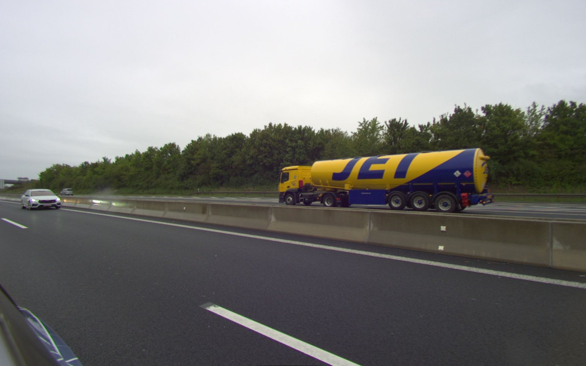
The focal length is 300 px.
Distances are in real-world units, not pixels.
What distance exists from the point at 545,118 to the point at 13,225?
160ft

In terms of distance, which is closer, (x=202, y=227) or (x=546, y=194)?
(x=202, y=227)

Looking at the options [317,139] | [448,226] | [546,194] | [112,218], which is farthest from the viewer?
[317,139]

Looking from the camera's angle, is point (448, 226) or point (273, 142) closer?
point (448, 226)

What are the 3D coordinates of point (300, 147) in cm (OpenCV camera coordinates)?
(198, -576, 5201)

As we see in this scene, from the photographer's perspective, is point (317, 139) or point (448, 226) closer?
point (448, 226)

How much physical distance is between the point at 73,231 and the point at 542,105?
156ft

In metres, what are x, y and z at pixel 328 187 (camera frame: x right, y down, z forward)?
(2.99, 0.40, 22.68)

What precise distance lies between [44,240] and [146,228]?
299 cm

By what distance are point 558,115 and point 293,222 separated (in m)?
39.6

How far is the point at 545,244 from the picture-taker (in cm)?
546

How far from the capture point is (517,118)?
1462 inches

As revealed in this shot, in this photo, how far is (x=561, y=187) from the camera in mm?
33084

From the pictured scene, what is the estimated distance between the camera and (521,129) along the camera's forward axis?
38195mm

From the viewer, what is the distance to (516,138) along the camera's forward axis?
116 feet

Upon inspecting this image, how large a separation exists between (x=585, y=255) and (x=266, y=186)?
50.2 metres

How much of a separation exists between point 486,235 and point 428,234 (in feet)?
3.63

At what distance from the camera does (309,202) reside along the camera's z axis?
2199 cm

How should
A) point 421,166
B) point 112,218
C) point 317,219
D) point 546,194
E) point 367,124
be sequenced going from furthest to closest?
point 367,124, point 546,194, point 421,166, point 112,218, point 317,219

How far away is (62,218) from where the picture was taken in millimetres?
16208

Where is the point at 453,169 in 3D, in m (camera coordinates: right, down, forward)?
(8.47, -0.62, 15.62)

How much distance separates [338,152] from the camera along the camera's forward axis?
48.5m

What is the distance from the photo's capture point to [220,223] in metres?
11.5
